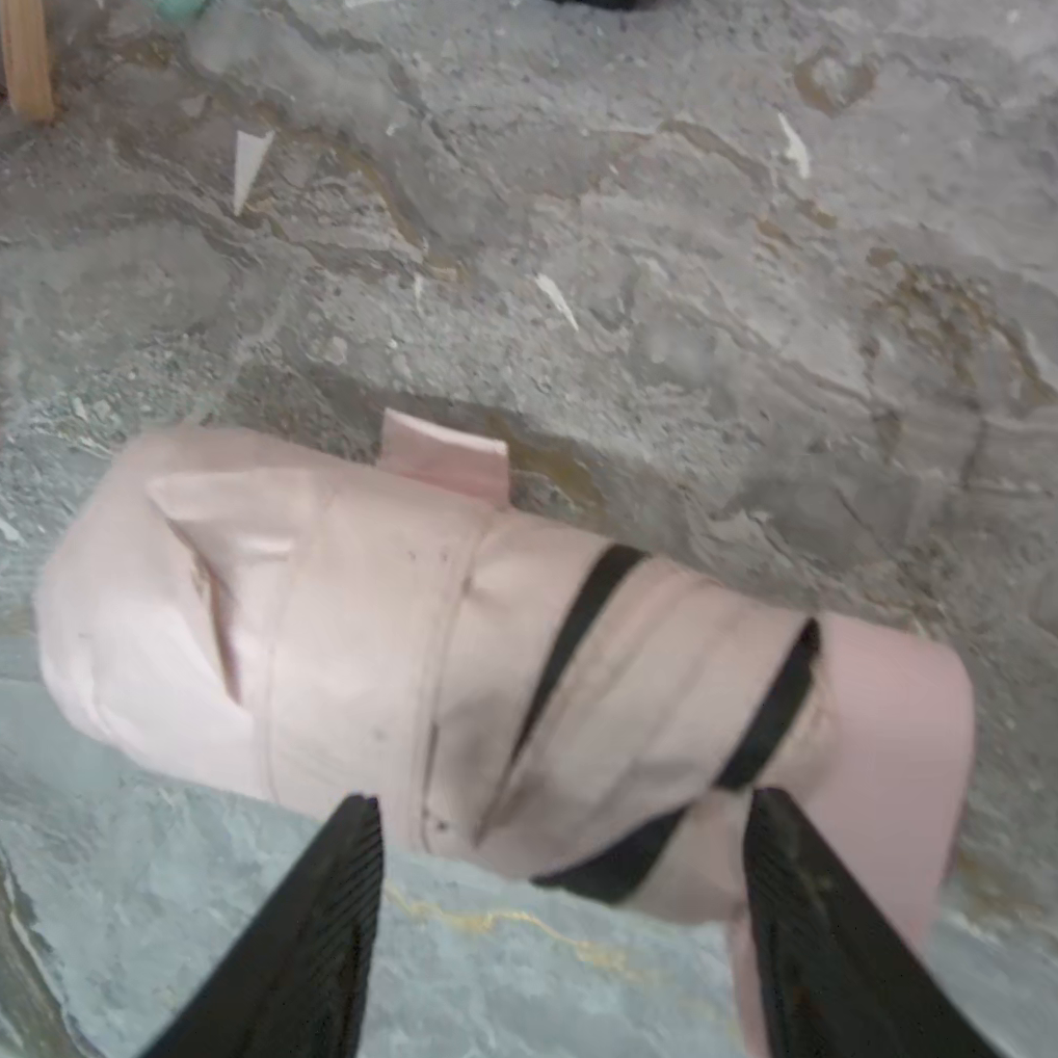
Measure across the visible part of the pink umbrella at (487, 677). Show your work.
Physical size ~ 15.5 cm
Edge pixels: (97, 485), (936, 898)
Apparent size = sqrt((936 - 97)**2 + (898 - 485)**2) = 935 px
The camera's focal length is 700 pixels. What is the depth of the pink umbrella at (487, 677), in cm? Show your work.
Distance from the camera = focal length * physical size / apparent size = 700 * 15.5 / 935 = 11.6 cm
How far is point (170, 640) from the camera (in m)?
0.115
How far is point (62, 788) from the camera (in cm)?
18.1
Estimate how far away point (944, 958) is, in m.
0.132
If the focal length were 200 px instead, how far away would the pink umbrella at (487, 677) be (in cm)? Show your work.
Distance from the camera = focal length * physical size / apparent size = 200 * 15.5 / 935 = 3.3 cm
